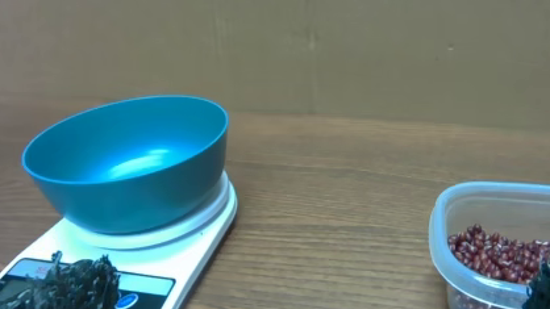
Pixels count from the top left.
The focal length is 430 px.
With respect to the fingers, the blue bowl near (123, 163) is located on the left.
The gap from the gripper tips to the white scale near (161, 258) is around 288 mm.
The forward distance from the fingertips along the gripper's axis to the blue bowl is 306 mm.
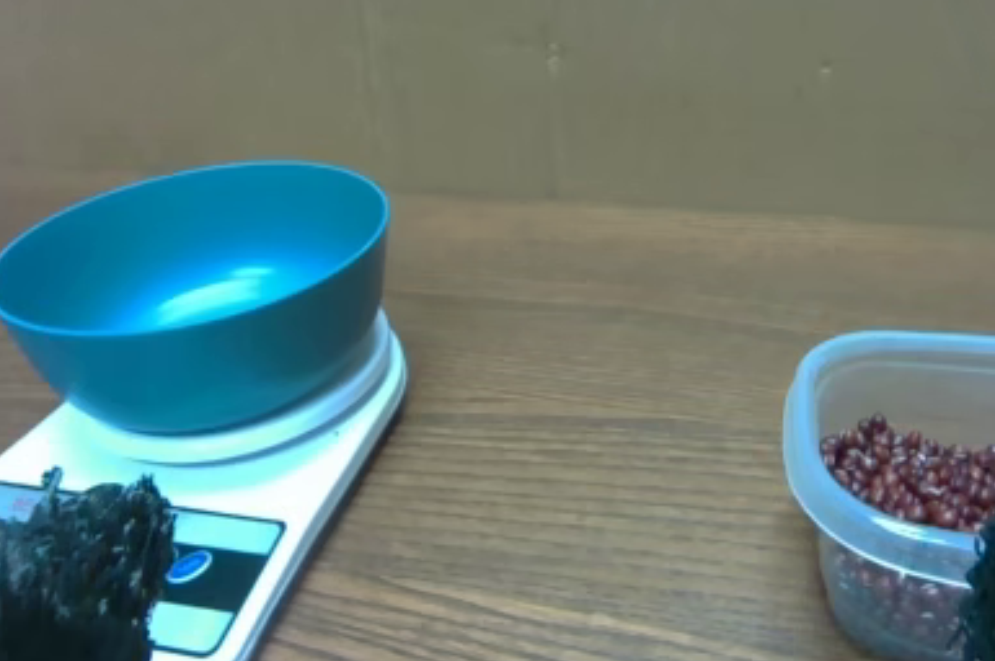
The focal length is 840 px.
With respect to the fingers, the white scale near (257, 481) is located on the left.
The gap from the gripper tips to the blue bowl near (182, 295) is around 397 mm.
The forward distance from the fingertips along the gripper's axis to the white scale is 194 mm.
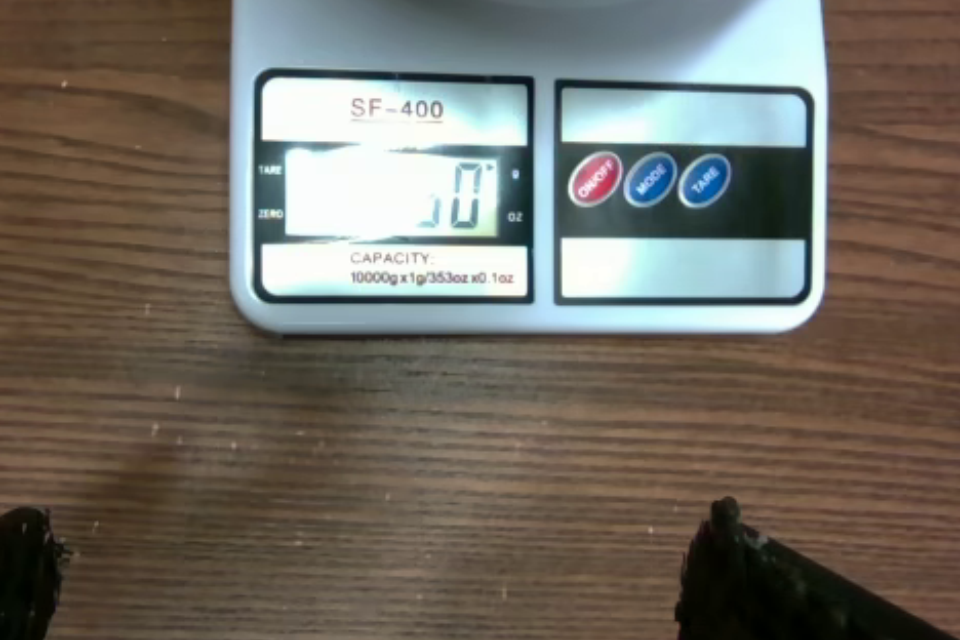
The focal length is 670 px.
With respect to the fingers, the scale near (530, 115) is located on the right.
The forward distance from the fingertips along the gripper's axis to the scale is 98 mm.
